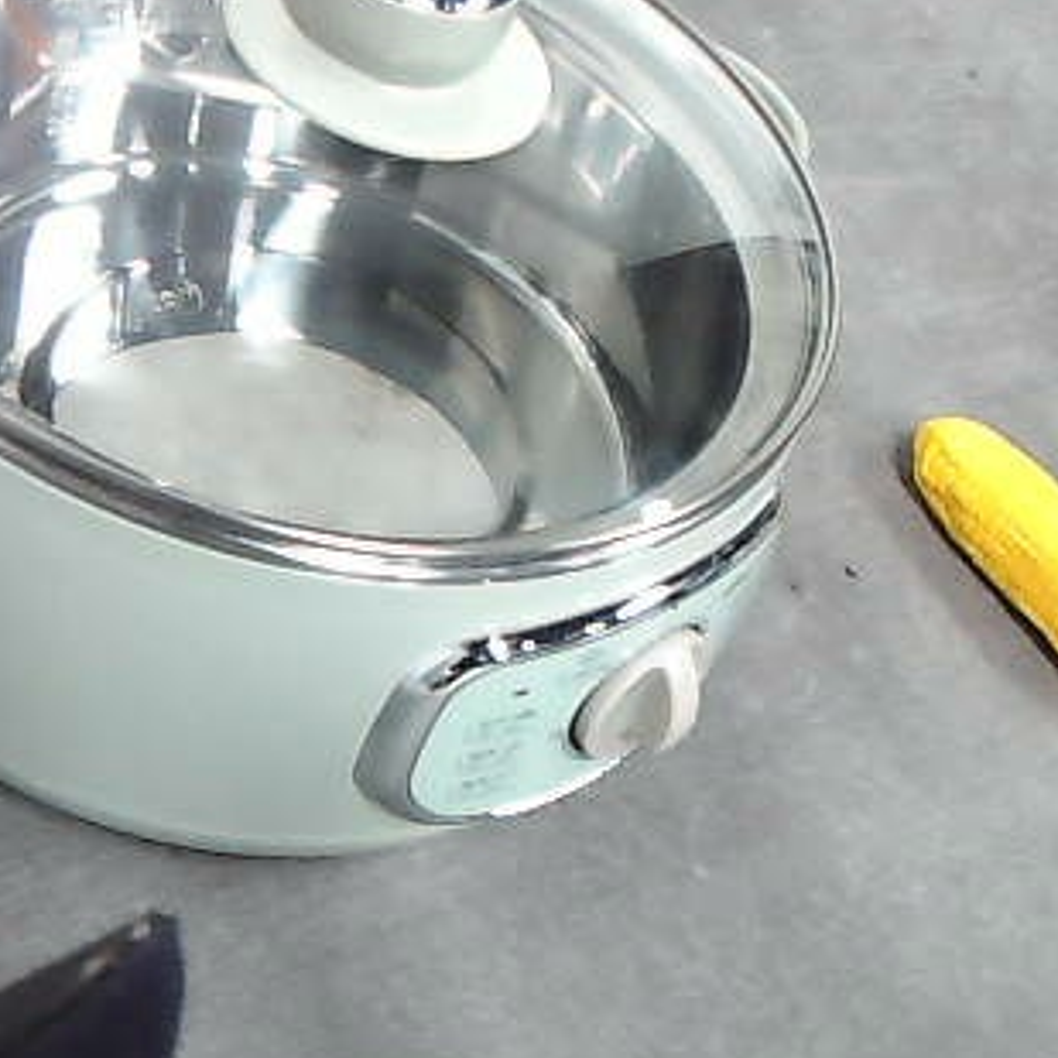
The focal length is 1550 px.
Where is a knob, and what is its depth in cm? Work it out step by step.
Location: (638, 710)
Endpoints: (581, 748), (703, 666)
Apparent size = sqrt((703 - 581)^2 + (748 - 666)^2) = 147 px
Actual size: about 3.4 cm
Depth = focal length * actual size / apparent size = 1550 * 3.4 / 147 = 35.9 cm
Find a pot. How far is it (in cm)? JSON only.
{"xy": [289, 299], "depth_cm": 47.7}
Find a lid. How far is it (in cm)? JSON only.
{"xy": [320, 220], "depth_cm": 45.9}
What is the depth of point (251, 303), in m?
0.473
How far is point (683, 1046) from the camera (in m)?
0.415
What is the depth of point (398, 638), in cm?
31.3
